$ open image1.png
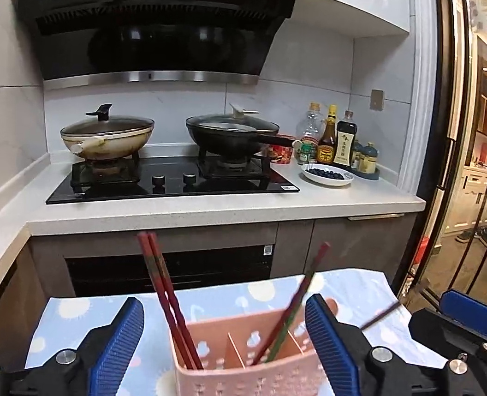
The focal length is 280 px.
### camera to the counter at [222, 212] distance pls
~70.6 centimetres.

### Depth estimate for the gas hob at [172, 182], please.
~85.4 centimetres.

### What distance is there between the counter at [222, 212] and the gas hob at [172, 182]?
~23.9 centimetres.

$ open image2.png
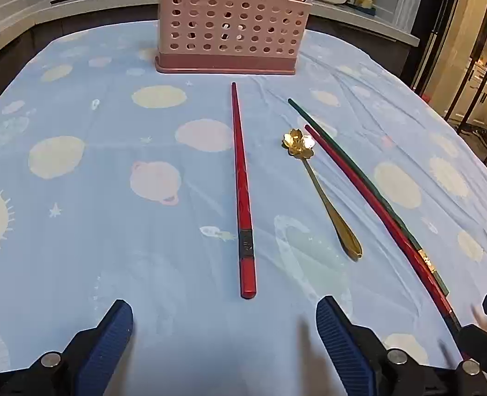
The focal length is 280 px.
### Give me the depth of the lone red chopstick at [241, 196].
~18.1 centimetres.

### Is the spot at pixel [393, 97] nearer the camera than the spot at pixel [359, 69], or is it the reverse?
The spot at pixel [393, 97].

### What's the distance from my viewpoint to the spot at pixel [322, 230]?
~17.6 centimetres.

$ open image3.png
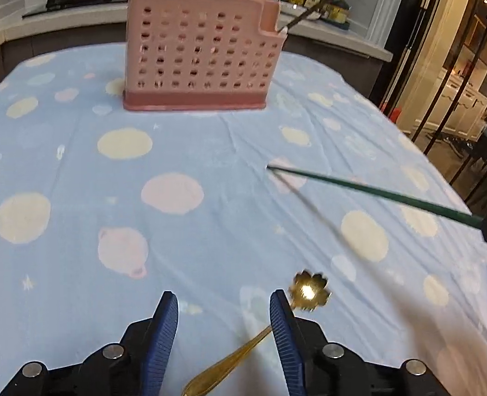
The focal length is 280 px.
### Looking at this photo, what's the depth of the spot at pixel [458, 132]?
~304.6 centimetres.

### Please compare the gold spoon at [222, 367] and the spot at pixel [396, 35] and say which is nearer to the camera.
The gold spoon at [222, 367].

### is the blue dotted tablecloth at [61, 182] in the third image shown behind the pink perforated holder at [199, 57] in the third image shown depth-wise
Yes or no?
No.

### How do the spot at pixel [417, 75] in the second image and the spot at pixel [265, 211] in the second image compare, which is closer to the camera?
The spot at pixel [265, 211] in the second image.

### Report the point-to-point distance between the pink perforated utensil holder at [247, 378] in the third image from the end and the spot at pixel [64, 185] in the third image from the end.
~81.1 centimetres.

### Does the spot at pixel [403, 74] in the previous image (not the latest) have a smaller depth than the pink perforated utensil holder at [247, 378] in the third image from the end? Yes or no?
No.

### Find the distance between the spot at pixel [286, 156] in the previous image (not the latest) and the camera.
~22.2 centimetres.

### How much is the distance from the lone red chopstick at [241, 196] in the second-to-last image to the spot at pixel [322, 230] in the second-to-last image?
~5.6 centimetres.

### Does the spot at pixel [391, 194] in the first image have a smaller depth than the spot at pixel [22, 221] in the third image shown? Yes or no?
No.

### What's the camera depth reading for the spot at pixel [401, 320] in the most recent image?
~18.2 centimetres.

